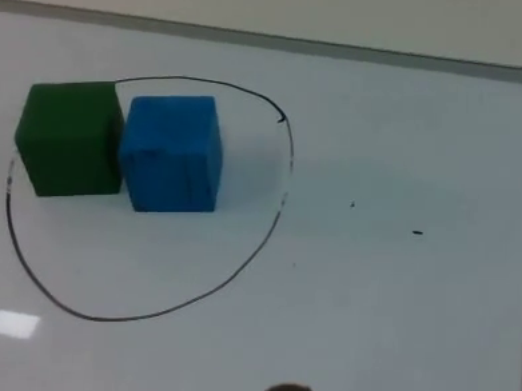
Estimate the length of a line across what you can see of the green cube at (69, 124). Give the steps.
Actual span ≈ 6.7 cm
Edge pixels: (69, 83), (69, 195)
Span in pixels = 195 − 83 = 112 px
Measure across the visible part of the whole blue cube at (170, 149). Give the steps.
Actual span ≈ 6.8 cm
Edge pixels: (170, 96), (170, 211)
Span in pixels = 211 − 96 = 115 px
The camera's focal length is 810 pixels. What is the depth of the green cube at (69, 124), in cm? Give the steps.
Depth = focal length × actual span ÷ span in pixels = 810 × 6.7 ÷ 112 = 48.5 cm
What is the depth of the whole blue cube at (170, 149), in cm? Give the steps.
Depth = focal length × actual span ÷ span in pixels = 810 × 6.8 ÷ 115 = 47.9 cm
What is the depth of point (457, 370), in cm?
41.9
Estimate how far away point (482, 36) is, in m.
0.62
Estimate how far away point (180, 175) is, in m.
0.47
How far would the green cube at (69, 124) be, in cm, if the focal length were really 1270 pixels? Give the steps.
Depth = focal length × actual span ÷ span in pixels = 1270 × 6.7 ÷ 112 = 76.0 cm
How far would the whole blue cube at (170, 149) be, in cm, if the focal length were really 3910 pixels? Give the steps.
Depth = focal length × actual span ÷ span in pixels = 3910 × 6.8 ÷ 115 = 231.2 cm
